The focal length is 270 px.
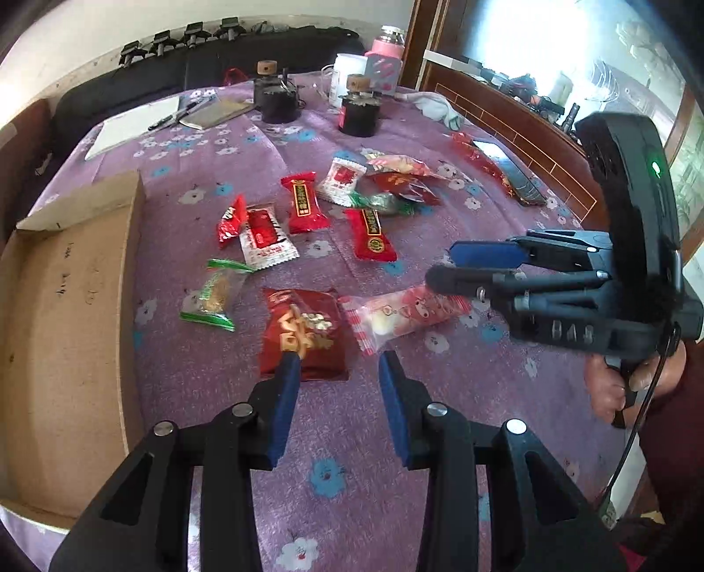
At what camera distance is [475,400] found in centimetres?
15.9

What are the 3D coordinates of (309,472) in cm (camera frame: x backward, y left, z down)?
(-12.4, 1.6, 10.1)

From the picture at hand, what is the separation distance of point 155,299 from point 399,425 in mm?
184

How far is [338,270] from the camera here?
0.682ft

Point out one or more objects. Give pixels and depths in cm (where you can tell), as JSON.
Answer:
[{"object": "open cardboard box", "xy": [57, 330]}, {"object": "bench", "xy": [352, 484], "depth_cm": 12.3}, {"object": "shiny red snack pack", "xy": [304, 335], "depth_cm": 14.8}]

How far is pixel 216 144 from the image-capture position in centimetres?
29.9

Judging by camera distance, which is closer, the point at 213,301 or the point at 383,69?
the point at 213,301

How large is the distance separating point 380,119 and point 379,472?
0.455 metres

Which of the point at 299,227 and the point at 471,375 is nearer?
the point at 471,375

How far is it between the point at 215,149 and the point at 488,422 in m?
0.401

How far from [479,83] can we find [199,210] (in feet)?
4.134

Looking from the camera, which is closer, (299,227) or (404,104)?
(299,227)

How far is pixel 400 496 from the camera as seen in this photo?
0.120 m

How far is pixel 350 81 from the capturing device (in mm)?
299

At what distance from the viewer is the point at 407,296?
18.8 centimetres

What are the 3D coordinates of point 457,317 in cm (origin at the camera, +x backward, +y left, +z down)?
(-19.7, -9.3, 2.3)

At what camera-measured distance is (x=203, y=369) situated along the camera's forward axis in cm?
14.9

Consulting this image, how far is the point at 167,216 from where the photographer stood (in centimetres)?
21.5
